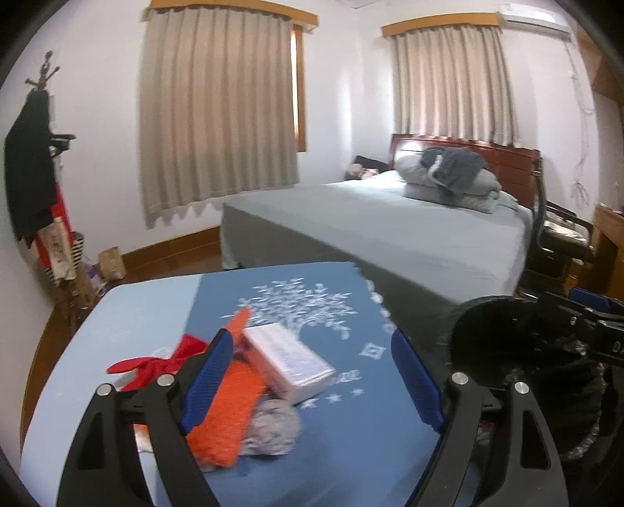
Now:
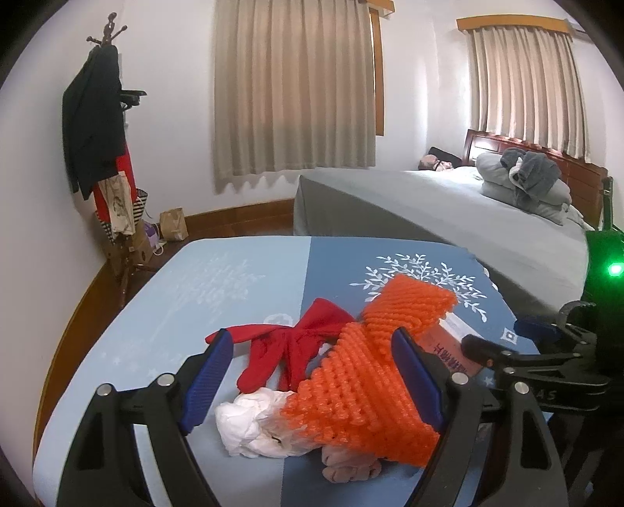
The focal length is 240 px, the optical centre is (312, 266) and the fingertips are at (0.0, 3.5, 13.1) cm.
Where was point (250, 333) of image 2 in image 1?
[132, 364]
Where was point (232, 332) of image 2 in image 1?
[118, 365]
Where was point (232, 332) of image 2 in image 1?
[117, 366]
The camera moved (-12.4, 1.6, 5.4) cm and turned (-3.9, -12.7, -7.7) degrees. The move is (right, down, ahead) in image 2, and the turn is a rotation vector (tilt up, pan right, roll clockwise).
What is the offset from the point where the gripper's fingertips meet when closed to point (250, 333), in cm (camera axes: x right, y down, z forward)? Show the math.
Match in image 1: (132, 364)
Lens distortion: too large to triangulate
Estimated depth ≈ 21.1 cm
Right of the camera ≈ -5.7 cm
Down from the camera ≈ 6.2 cm
From the fingertips = (right, down, depth) − fingertips = (-5.7, 6.2, 21.1) − (0.0, 3.5, 13.1) = (-5.7, 2.7, 8.0) cm
Would closing now pinch that exact spot? no
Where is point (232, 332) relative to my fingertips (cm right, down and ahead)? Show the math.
Match in image 1: (118, 365)
Lens distortion: too large to triangulate
Estimated depth ≈ 21.2 cm
Right of the camera ≈ -7.5 cm
Down from the camera ≈ 6.2 cm
From the fingertips = (right, down, depth) − fingertips = (-7.5, 6.2, 21.2) − (0.0, 3.5, 13.1) = (-7.5, 2.7, 8.1) cm
Would closing now pinch that exact spot? no
